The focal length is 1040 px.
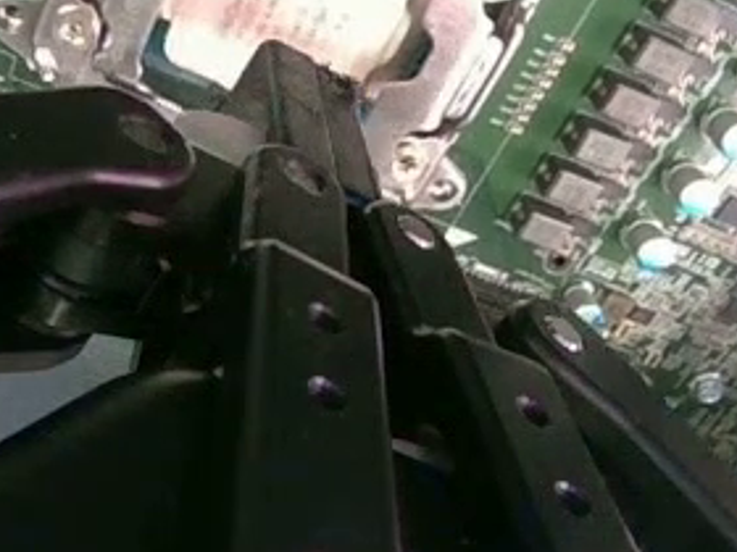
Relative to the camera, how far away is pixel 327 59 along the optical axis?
193 mm

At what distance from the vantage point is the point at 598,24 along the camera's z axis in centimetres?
20.5

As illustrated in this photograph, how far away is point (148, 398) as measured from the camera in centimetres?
8.3

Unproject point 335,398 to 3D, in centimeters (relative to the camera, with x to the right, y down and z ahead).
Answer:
(-0.3, 1.0, 8.6)

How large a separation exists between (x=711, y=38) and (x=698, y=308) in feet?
0.218

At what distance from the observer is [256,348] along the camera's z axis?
0.085 m

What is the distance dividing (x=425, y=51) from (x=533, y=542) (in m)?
0.128

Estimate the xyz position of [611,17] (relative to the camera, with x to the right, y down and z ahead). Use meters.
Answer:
(0.047, -0.050, 0.204)

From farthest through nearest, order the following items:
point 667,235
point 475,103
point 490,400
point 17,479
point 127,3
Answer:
1. point 667,235
2. point 475,103
3. point 127,3
4. point 490,400
5. point 17,479

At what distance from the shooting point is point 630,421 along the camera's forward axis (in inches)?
4.50

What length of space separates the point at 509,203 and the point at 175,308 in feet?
0.417

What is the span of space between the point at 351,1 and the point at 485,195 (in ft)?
0.187

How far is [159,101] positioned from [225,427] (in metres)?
0.128

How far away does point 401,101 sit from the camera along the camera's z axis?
20.1 cm

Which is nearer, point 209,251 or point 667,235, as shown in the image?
point 209,251

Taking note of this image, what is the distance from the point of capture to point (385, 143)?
0.208m

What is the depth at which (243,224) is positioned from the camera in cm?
10.6

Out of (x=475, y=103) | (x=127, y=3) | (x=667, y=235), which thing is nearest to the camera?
(x=127, y=3)

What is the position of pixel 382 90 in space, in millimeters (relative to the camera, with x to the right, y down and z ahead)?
(3, -36, 199)

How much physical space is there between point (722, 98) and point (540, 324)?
11.5 centimetres

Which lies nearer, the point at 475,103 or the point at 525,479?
the point at 525,479

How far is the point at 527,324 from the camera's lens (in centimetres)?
12.3
